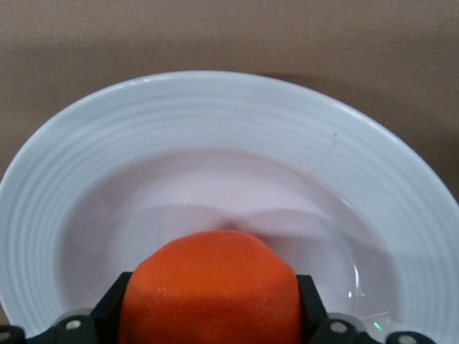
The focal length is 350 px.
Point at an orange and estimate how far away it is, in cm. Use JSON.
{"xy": [210, 313], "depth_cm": 11.2}
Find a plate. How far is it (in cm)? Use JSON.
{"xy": [159, 158], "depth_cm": 14.6}
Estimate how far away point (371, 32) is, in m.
0.132
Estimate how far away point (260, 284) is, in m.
0.121
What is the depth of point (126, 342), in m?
0.116
